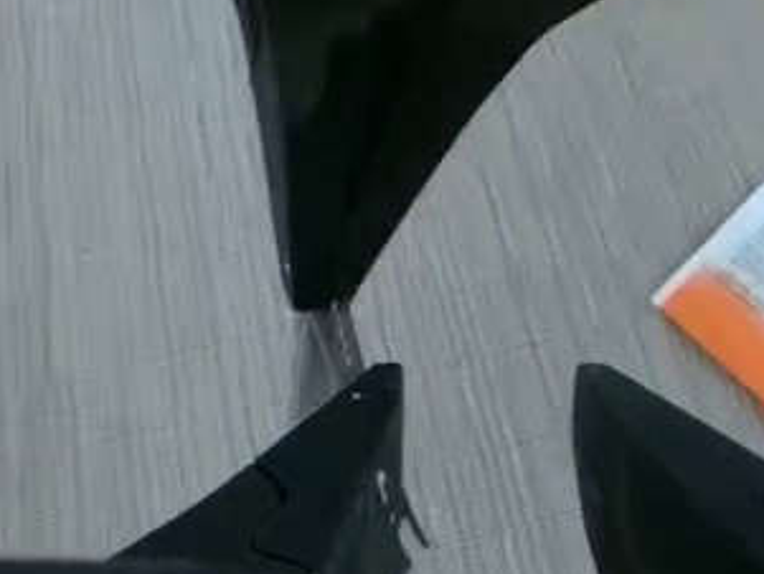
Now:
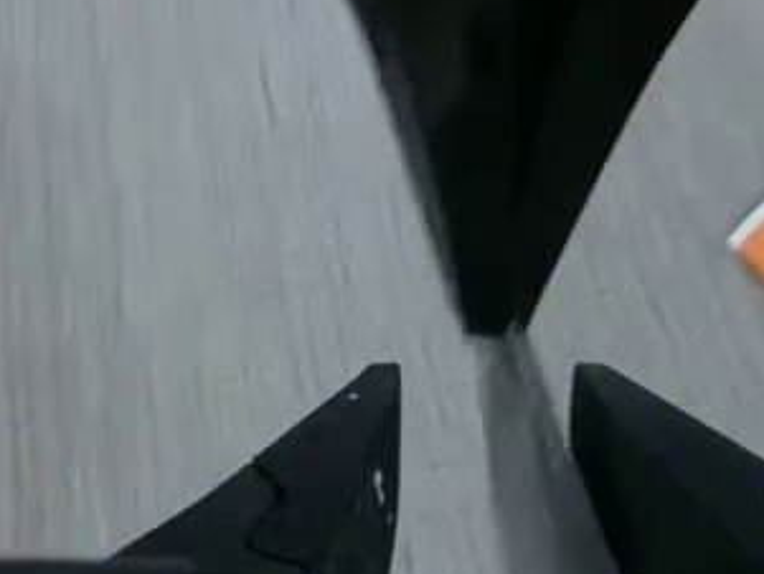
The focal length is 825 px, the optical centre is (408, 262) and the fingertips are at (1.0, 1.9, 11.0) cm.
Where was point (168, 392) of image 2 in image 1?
[94, 444]
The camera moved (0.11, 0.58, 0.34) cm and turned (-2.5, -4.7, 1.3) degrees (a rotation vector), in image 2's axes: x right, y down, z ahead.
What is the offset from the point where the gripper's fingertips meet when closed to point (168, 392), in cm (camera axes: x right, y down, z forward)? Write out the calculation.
In image 1: (94, 444)
Lens distortion: small, but the parallax is too slight for a reliable depth
Estimated depth: about 26.3 cm
Right of the camera = (x - centre x) * depth / focal length = (168 - 408) * 26.3 / 825 = -7.7 cm
Down from the camera = (y - centre y) * depth / focal length = (392 - 262) * 26.3 / 825 = 4.1 cm
From the fingertips = (right, down, depth) - fingertips = (-7.7, 4.1, 26.3) - (1.0, 1.9, 11.0) = (-8.7, 2.2, 15.3) cm
If I closed now, would that point be between the fingertips? no
